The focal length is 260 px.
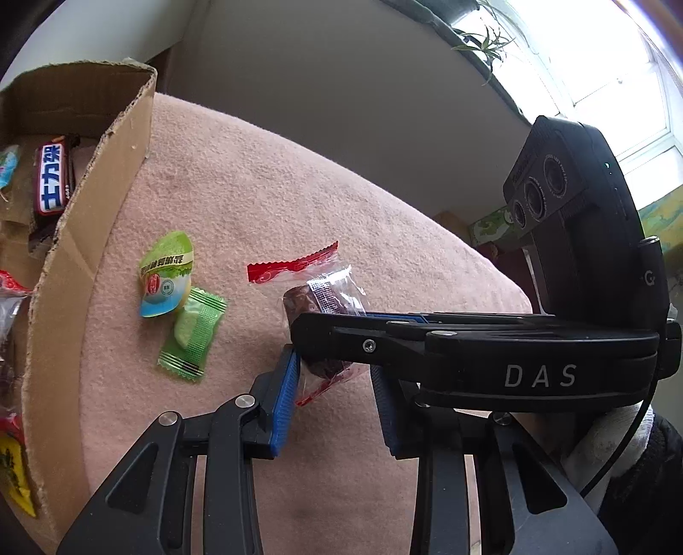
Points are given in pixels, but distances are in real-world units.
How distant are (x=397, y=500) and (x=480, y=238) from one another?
930mm

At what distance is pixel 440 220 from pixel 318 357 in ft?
2.911

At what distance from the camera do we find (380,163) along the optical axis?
0.699m

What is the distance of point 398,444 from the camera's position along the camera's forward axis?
2.45 inches

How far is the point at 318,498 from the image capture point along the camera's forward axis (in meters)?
0.120

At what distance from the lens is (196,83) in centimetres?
44.3

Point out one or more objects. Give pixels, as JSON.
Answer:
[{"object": "torn cardboard box", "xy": [98, 214]}]

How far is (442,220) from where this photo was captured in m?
0.865

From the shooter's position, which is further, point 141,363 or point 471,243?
point 471,243

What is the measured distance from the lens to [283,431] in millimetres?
73

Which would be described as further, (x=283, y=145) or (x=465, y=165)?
(x=465, y=165)

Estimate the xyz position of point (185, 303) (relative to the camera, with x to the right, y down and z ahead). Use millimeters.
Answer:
(-79, 10, 120)

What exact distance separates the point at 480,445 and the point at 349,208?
192mm

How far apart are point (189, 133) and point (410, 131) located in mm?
600

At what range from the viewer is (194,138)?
0.494ft

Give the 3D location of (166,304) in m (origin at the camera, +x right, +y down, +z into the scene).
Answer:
(-0.076, 0.009, 0.099)

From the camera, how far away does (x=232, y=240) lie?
14.9 centimetres

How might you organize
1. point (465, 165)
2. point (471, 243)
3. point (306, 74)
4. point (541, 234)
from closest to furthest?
point (541, 234) < point (306, 74) < point (465, 165) < point (471, 243)
